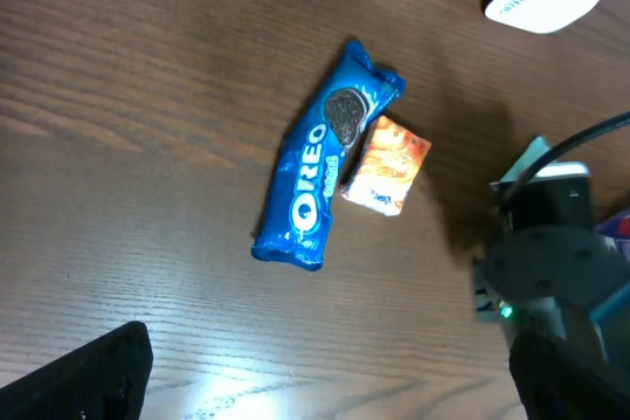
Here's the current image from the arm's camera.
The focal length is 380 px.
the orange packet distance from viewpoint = 31.6 cm
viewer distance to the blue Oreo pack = 30.6 cm
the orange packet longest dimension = 7.2 cm
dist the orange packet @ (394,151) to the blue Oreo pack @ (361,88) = 5.8 cm
